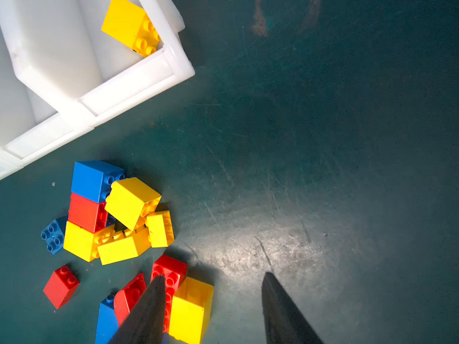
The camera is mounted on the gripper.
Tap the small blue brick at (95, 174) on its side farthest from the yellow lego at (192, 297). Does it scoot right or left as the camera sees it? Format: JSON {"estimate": "right"}
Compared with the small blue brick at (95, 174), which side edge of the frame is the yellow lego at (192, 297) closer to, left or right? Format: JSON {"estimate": "right"}
